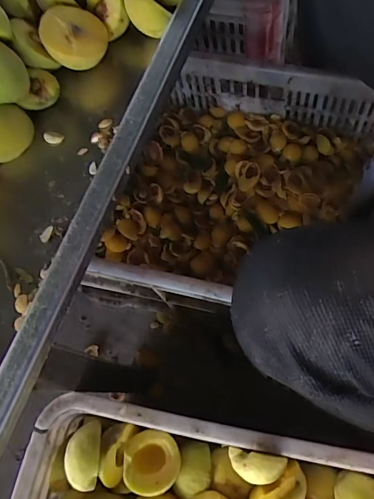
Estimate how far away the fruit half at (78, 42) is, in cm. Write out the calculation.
Endpoints: (39, 37), (109, 37)
Real size: about 7.6 cm
Apparent size = 109 - 39 = 70 px
Focal length: about 400 px
Distance from the camera = focal length * real size / apparent size = 400 * 7.6 / 70 = 43.4 cm
